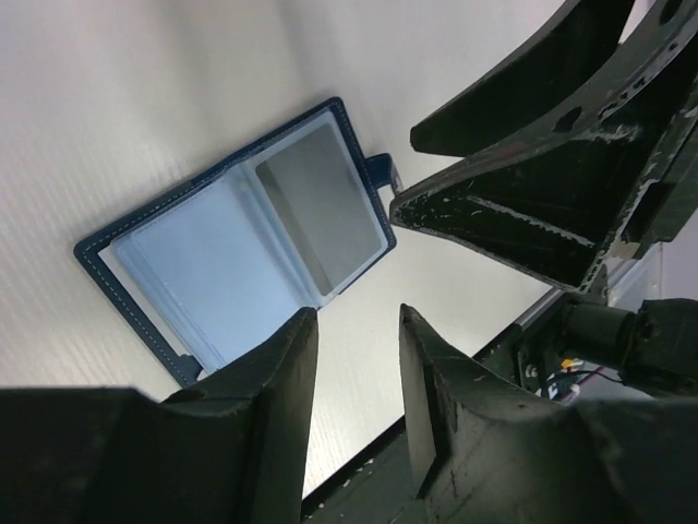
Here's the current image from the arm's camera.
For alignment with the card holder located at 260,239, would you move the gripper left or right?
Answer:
Left
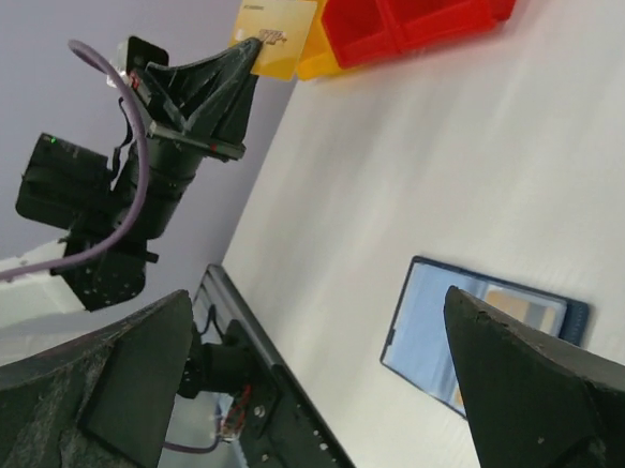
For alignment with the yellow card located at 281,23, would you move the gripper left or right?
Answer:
Left
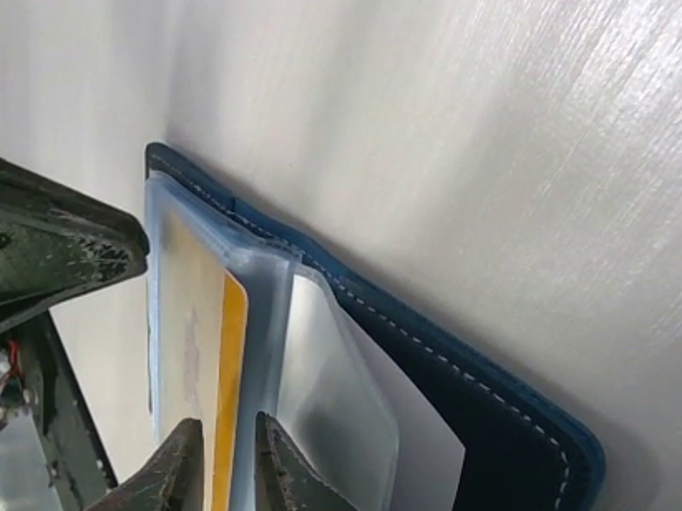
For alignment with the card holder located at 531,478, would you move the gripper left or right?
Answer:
Right
